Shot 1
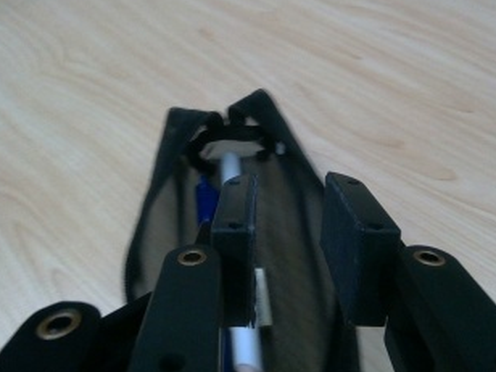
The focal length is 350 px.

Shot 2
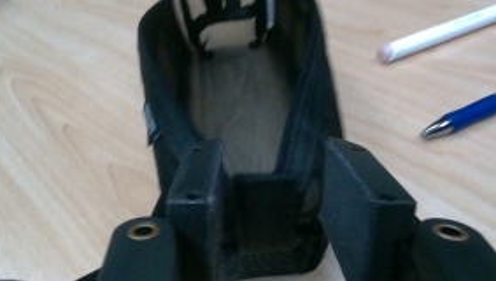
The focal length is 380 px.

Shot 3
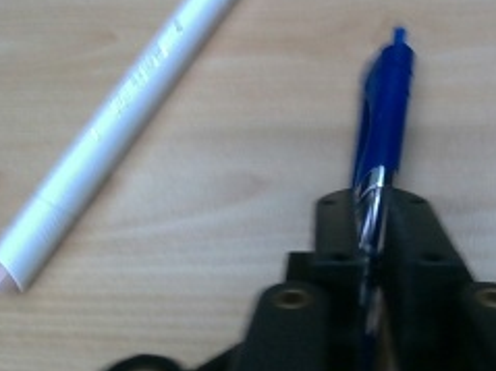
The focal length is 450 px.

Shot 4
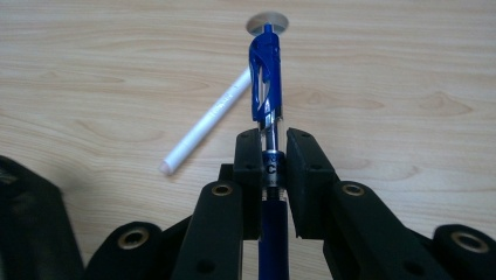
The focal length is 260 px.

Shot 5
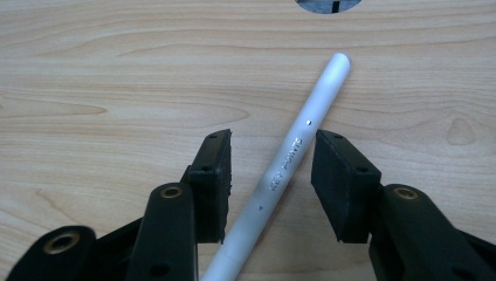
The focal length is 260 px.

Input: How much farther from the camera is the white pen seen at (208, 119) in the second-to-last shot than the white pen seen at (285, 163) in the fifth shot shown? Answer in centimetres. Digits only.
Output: 10.1
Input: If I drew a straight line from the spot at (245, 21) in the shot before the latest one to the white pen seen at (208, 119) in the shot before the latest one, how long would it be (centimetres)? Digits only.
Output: 15.5
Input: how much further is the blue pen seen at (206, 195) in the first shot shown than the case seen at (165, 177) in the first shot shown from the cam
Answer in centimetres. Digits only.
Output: 6.2
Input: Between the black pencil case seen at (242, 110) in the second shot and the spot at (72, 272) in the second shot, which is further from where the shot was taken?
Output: black pencil case seen at (242, 110) in the second shot
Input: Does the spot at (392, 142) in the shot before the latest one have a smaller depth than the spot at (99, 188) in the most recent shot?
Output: nope
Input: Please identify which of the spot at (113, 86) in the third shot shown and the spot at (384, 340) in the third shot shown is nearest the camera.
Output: spot at (384, 340) in the third shot shown
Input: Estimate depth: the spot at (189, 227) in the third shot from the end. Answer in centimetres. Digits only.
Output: 14.0
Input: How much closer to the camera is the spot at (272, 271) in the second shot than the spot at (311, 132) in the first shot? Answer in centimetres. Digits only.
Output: 9.5
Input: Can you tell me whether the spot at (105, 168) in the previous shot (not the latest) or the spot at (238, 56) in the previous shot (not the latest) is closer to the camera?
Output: spot at (105, 168) in the previous shot (not the latest)
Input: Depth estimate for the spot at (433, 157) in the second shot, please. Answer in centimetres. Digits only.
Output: 21.7
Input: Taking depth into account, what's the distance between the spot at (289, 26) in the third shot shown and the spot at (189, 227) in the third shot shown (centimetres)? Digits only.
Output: 8.2
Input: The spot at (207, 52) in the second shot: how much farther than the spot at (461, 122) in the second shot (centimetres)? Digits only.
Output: 5.9
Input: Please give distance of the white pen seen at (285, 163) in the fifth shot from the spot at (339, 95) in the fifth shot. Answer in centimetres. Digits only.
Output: 5.3
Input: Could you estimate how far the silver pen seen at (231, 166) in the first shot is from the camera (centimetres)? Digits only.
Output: 24.5
